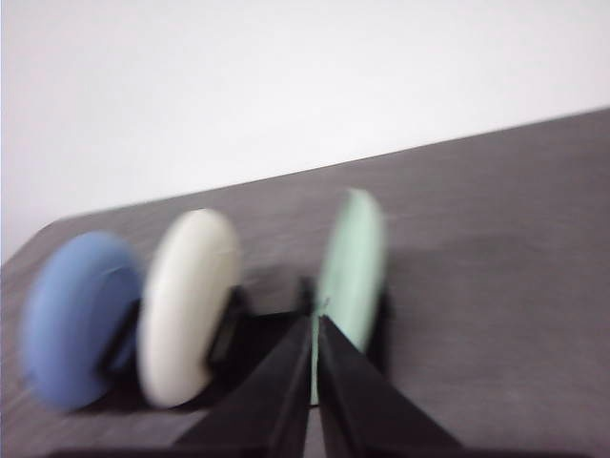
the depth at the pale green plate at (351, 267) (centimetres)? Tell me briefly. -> The camera sees the pale green plate at (351, 267) at a depth of 31 centimetres.
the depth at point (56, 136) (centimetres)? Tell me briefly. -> The camera sees point (56, 136) at a depth of 88 centimetres.
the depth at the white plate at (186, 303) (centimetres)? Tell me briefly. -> The camera sees the white plate at (186, 303) at a depth of 38 centimetres.
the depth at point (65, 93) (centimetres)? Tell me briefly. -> The camera sees point (65, 93) at a depth of 81 centimetres.
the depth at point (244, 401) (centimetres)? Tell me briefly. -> The camera sees point (244, 401) at a depth of 8 centimetres.
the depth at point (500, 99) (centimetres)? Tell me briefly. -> The camera sees point (500, 99) at a depth of 67 centimetres.
